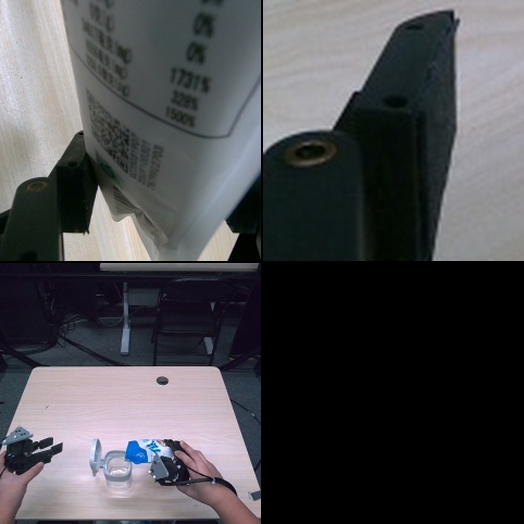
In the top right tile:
Q: the surface at (498, 165) further from lens than the surface at (396, 232)
A: Yes
Q: Estimate depth: the surface at (318, 227). Roughly is fine.
A: 0.07 m
Q: What's the distance to the surface at (423, 170) from the camera position? Roughly is fine.
A: 0.09 m
Q: Is the surface at (476, 65) or the surface at (266, 219) the nearer one?
A: The surface at (266, 219)
Q: How much distance separates the camera from the surface at (296, 49)? Roughly is fine.
A: 0.24 m
